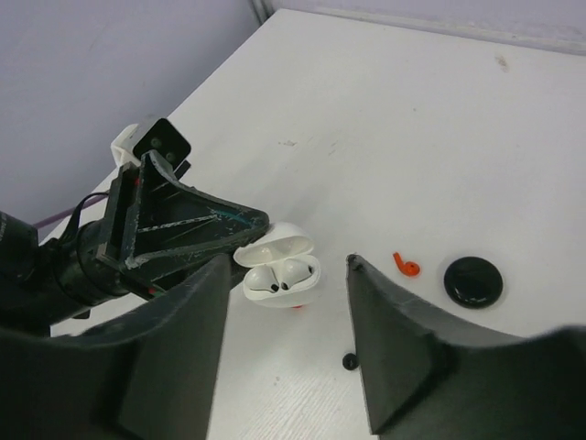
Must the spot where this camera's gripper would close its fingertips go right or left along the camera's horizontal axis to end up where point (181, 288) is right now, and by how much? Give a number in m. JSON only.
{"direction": "left", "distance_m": 0.031}

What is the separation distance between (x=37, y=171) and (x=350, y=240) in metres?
0.527

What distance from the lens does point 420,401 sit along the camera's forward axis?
0.068 metres

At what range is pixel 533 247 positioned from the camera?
0.333 m

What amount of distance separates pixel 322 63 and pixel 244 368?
468 mm

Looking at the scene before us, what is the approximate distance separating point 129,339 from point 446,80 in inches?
20.28

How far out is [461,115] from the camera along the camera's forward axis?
17.17 inches

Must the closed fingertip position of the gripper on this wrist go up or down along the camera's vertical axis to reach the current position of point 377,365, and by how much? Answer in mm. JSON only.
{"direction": "down", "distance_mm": 24}

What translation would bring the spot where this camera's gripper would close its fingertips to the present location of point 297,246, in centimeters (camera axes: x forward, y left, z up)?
(4.3, -0.4, 0.3)

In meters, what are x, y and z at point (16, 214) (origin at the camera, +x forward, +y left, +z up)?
(0.588, 0.459, 0.012)

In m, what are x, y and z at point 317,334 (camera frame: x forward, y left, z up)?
(0.358, -0.024, -0.113)

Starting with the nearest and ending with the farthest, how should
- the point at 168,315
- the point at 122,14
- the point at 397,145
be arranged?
the point at 168,315 < the point at 397,145 < the point at 122,14

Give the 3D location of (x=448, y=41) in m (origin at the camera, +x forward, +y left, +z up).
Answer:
(0.509, -0.223, 0.258)

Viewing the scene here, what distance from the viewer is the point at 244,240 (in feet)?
0.642

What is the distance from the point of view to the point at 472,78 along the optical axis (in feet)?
1.508

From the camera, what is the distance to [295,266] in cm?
19.1

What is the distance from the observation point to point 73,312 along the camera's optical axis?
25.5 cm

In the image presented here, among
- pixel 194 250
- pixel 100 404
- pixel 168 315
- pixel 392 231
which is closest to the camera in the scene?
pixel 100 404

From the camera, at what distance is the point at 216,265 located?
0.421 ft

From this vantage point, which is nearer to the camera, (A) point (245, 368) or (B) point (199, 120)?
(A) point (245, 368)

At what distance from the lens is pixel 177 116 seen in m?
0.638

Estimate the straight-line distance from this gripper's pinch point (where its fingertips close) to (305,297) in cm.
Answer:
5.3

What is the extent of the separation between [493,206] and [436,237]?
67 millimetres

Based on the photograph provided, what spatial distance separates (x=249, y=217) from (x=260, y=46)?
569 millimetres

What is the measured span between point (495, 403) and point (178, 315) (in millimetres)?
66

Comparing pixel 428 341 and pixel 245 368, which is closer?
pixel 428 341

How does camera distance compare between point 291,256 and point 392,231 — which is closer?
point 291,256
